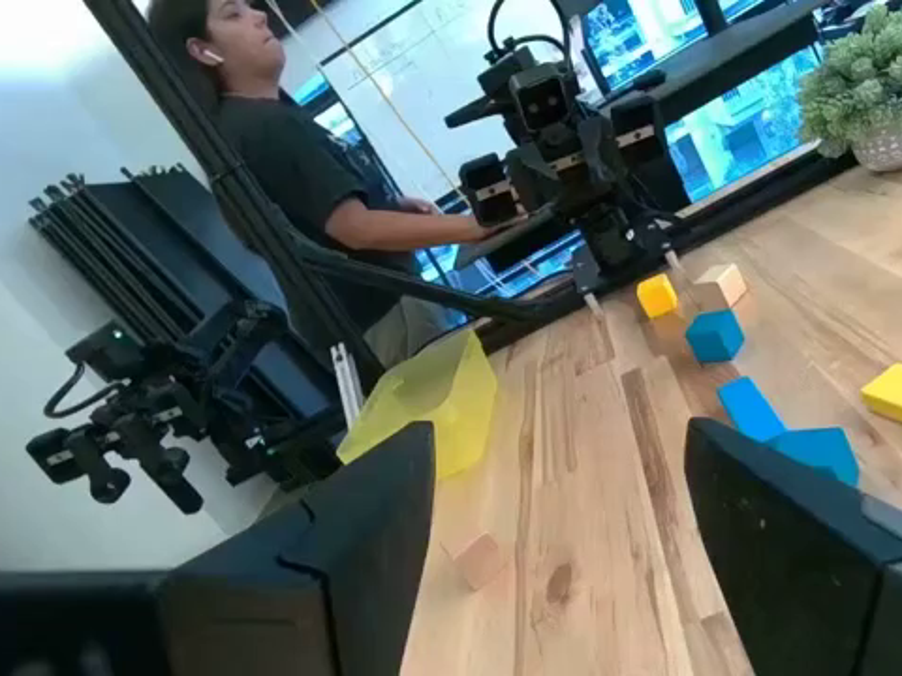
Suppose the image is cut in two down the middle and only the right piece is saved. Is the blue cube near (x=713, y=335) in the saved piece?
Yes

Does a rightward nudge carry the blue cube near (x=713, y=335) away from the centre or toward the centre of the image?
Away from the centre

